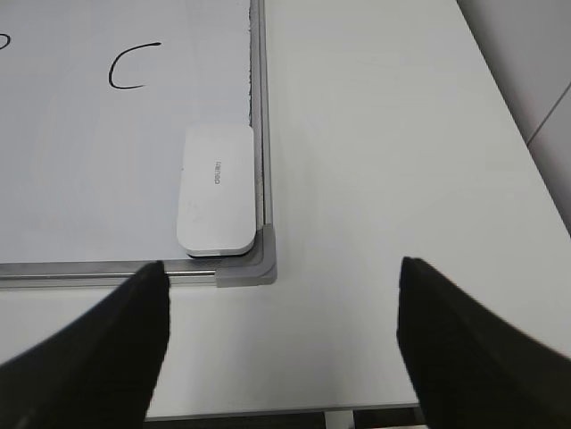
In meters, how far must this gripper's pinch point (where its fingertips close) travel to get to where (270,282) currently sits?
0.230

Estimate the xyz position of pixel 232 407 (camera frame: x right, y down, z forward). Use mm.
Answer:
(-37, 141, 297)

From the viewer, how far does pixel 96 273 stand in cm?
33.3

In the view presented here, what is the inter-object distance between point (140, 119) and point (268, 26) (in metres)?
0.211

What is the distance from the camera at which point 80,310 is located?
13.00 inches

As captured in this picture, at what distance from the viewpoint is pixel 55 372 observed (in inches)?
2.77

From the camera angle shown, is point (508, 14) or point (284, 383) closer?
point (284, 383)

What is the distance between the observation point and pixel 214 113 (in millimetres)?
442

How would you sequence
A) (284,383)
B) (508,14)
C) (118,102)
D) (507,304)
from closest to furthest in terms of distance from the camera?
(284,383) < (507,304) < (118,102) < (508,14)

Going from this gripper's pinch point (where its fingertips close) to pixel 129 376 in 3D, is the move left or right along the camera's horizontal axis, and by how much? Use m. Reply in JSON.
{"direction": "left", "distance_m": 0.032}

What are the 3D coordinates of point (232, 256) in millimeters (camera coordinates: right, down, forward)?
(-43, 45, 345)

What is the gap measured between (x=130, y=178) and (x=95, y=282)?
0.329 ft

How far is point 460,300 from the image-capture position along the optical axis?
9.5 cm

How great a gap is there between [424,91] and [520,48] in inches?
4.48

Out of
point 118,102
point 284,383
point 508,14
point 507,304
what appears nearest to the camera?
point 284,383

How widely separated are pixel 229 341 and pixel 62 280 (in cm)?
13.5

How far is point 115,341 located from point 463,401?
0.221 feet

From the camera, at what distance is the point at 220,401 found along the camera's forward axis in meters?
0.298

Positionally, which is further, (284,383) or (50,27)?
(50,27)

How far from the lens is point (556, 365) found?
0.236 feet

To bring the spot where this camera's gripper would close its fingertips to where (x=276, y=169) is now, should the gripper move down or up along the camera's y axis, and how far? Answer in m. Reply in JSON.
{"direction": "up", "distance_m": 0.053}

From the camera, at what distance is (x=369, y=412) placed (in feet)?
0.997

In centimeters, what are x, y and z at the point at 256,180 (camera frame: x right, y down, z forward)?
(-2.8, -1.6, 38.9)

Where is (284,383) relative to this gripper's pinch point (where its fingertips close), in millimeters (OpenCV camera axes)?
(-1, 103, 185)

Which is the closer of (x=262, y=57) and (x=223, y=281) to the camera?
(x=223, y=281)

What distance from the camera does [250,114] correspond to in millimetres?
442

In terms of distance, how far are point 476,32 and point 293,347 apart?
18.33 inches
